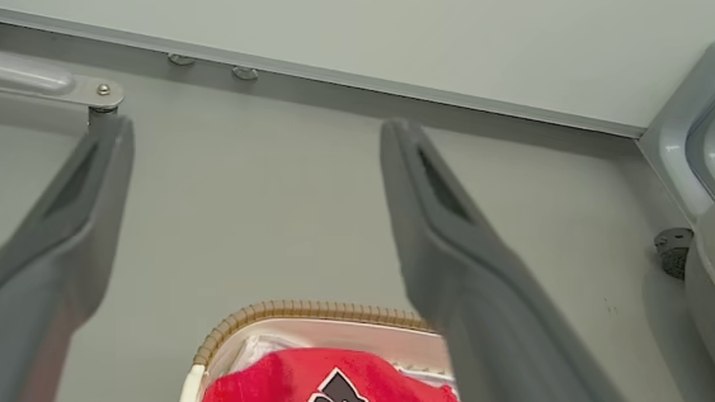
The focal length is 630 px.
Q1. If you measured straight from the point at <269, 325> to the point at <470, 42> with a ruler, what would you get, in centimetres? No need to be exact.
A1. They're about 49 cm apart.

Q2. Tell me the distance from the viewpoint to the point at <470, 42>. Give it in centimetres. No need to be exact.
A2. Looks like 80 cm.

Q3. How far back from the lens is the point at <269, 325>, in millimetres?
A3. It's 461 mm away.

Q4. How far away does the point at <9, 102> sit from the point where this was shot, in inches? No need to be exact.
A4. Depth: 27 in.

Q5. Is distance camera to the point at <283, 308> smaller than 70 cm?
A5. Yes

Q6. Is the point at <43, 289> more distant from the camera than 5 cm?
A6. Yes

